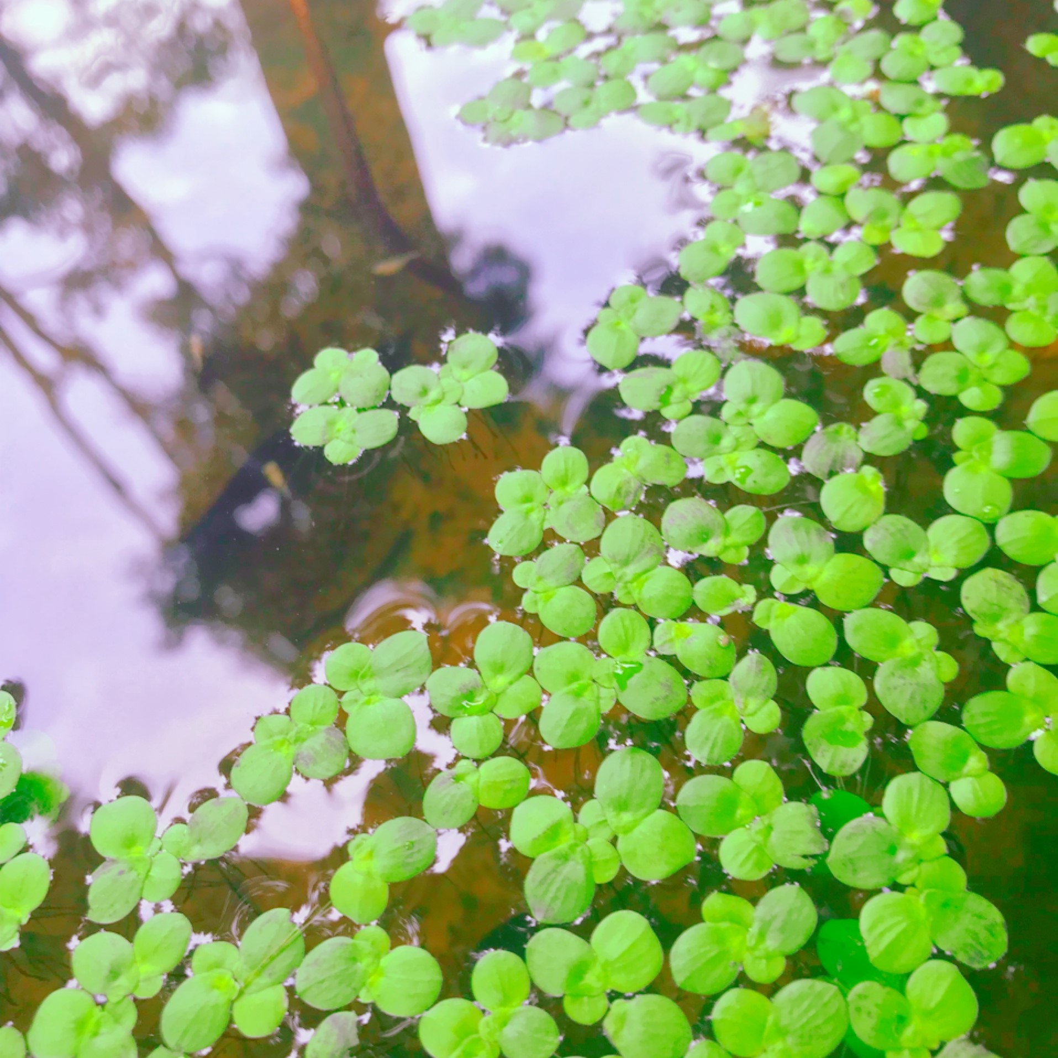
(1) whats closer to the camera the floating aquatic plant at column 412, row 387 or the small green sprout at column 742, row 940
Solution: The small green sprout, by the look of it.
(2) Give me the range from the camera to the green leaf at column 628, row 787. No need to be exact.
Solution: It's 7 cm away.
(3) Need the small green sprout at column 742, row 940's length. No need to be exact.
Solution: 1 cm end to end.
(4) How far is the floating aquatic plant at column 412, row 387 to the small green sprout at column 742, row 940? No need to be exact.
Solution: ~5 cm
